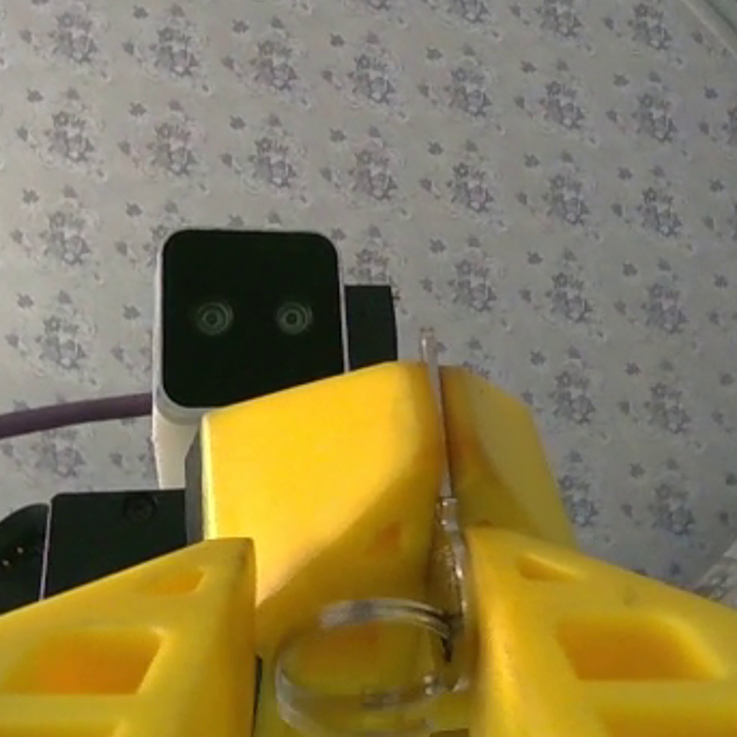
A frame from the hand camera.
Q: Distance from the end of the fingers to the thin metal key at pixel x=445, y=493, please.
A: 13 mm
